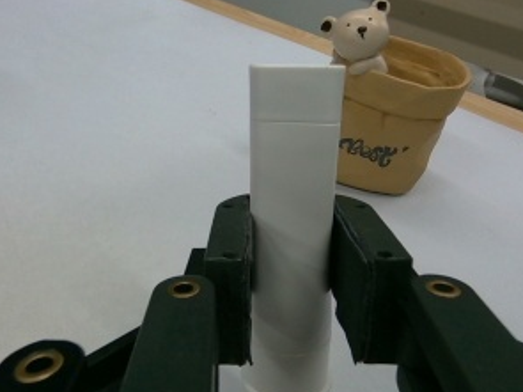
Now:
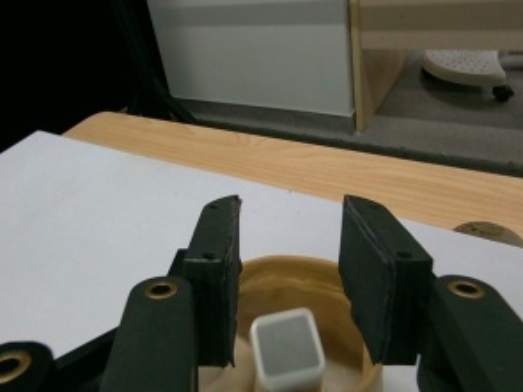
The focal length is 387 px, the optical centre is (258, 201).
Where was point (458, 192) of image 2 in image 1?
[470, 104]
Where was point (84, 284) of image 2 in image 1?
[173, 74]
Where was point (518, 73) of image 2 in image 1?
[497, 102]
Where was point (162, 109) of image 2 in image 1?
hidden
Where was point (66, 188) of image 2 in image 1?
[142, 15]
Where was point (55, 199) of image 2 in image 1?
[133, 19]
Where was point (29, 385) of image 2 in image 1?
on the gripper
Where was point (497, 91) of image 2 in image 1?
hidden
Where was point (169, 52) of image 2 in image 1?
out of view
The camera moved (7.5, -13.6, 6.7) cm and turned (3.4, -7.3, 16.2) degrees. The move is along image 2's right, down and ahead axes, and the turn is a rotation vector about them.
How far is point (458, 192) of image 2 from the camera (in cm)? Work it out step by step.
Match in image 1: (470, 104)
Lens distortion: small
With the camera's turn undone = (470, 104) rotated by (-3.4, 7.3, -16.2) degrees = (498, 56)
Disparity in y = 56 - 192 = -136 px
Pixels from centre = 56 - 201 = -145 px
Depth = (focal length * move down - pixels from centre * move ahead) / disparity = (387 * (-13.6) - (-145) * 6.7) / (-136) = (-5263.2 - (-971.5)) / (-136) = -4291.7 / (-136) = 31.6 cm
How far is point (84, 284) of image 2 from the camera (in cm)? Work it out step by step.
Match in image 1: (173, 74)
Lens distortion: small
With the camera's turn undone = (173, 74) rotated by (-3.4, 7.3, -16.2) degrees = (196, 122)
Disparity in y = 122 - 284 = -162 px
Pixels from centre = 122 - 201 = -79 px
Depth = (focal length * move down - pixels from centre * move ahead) / disparity = (387 * (-13.6) - (-79) * 6.7) / (-162) = (-5263.2 - (-529.3)) / (-162) = -4733.9 / (-162) = 29.2 cm
